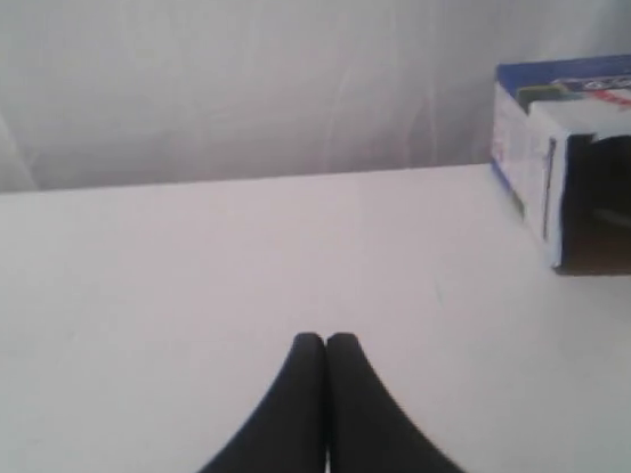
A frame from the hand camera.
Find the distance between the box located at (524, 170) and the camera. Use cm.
57.5

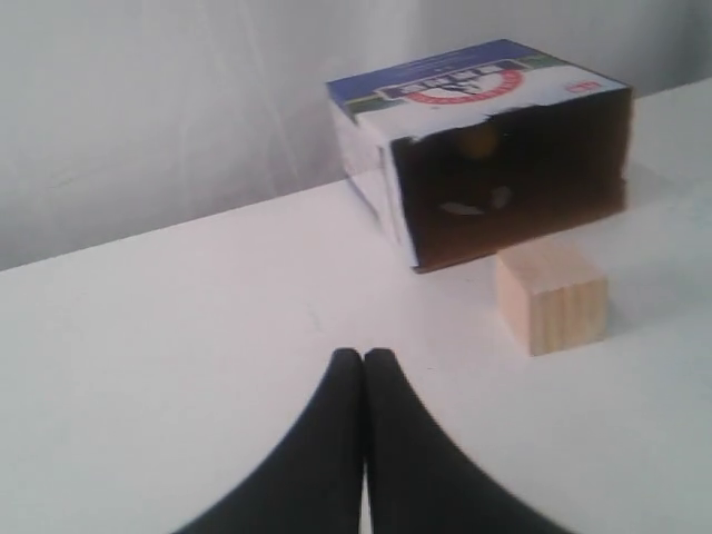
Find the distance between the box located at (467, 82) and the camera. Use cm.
58.6

